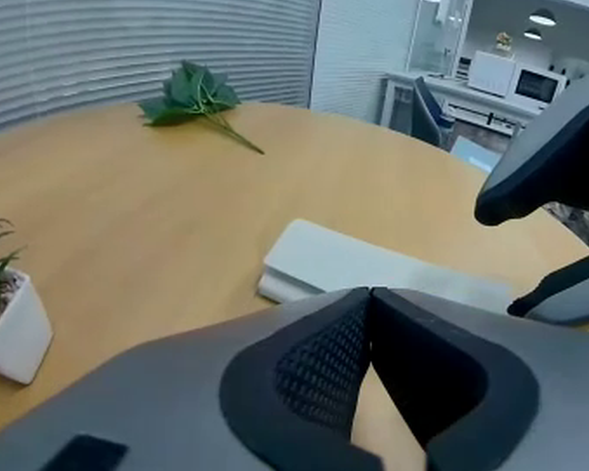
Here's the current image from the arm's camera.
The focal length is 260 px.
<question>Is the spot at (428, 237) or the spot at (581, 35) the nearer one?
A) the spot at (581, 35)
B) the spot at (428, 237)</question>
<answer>B) the spot at (428, 237)</answer>
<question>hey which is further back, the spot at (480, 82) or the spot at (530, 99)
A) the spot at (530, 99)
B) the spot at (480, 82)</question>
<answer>B) the spot at (480, 82)</answer>
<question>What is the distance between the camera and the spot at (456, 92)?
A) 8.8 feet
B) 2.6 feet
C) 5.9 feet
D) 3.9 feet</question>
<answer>D) 3.9 feet</answer>
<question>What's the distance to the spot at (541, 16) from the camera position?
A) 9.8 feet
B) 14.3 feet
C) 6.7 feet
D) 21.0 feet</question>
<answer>C) 6.7 feet</answer>
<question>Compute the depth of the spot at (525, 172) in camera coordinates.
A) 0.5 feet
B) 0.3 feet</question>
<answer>B) 0.3 feet</answer>
